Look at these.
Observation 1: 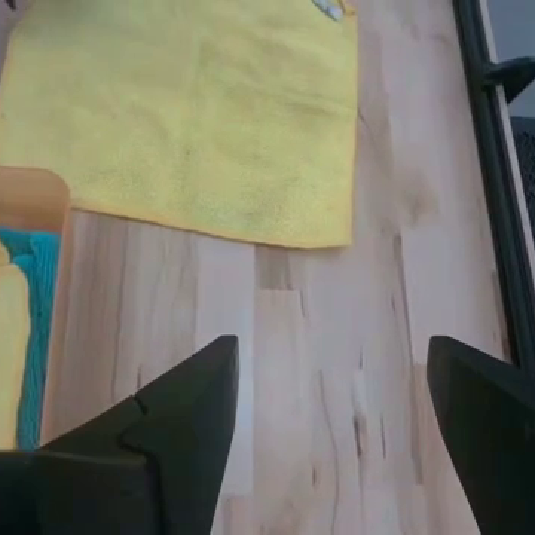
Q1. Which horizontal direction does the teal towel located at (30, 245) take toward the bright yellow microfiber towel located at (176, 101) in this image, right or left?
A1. right

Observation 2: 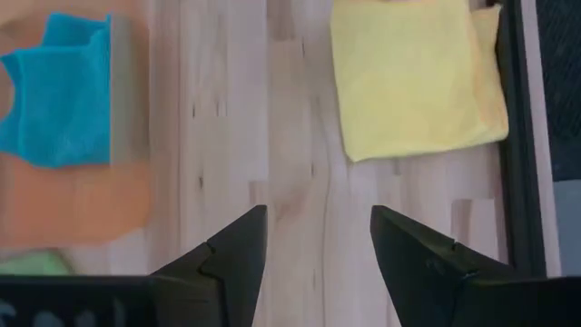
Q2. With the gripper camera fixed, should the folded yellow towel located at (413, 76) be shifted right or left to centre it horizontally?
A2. left

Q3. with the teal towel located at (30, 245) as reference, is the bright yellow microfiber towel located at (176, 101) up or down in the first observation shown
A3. up

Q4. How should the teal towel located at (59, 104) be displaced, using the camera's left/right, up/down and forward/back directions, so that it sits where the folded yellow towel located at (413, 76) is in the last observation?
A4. right 37cm, up 2cm, back 3cm

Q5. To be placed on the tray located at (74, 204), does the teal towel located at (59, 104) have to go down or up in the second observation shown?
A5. down

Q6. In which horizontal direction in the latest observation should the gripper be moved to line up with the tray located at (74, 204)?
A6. left

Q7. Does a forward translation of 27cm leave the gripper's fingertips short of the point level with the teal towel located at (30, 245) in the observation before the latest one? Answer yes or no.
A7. no

